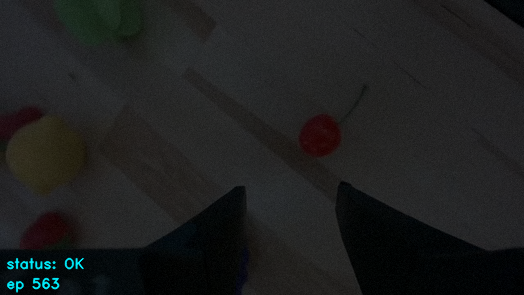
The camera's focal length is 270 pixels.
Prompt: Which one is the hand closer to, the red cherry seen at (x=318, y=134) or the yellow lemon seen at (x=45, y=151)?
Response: the red cherry

